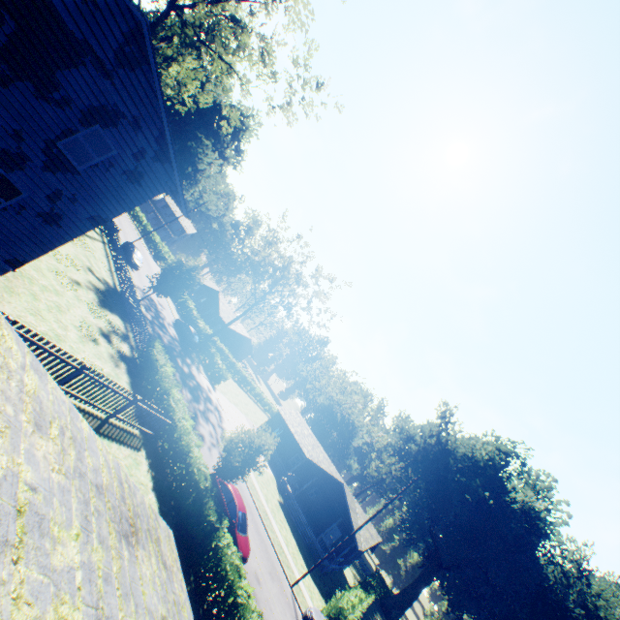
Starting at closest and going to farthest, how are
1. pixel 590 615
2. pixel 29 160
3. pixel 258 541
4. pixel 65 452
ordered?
1. pixel 65 452
2. pixel 29 160
3. pixel 258 541
4. pixel 590 615

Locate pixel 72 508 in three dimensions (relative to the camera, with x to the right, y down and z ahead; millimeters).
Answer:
(-1678, 1398, 2188)

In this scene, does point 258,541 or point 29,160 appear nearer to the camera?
point 29,160

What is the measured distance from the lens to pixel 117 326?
2189 cm

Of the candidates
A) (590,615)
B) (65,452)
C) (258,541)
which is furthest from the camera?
(590,615)

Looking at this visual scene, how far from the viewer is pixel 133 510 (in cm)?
363

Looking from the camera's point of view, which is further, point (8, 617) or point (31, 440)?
point (31, 440)

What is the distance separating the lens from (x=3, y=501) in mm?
1522

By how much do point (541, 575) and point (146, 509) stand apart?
190ft

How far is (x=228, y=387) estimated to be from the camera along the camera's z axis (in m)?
47.1

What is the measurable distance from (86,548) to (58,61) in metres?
13.9

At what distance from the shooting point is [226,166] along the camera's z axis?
55844 mm

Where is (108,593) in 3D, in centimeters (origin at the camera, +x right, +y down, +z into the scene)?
(-147, 207, 226)

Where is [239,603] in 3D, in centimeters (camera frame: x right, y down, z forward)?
(-269, 1124, 1189)

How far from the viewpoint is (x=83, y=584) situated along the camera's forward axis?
1977 millimetres

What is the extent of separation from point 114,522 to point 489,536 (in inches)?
2234

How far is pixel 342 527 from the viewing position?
37.6 metres

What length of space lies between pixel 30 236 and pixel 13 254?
38.4 inches

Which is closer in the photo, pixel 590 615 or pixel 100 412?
pixel 100 412

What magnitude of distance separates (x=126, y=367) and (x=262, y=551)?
1535cm

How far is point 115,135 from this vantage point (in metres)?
11.7

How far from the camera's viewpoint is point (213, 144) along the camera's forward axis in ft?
167

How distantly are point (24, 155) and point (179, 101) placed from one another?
34.7m
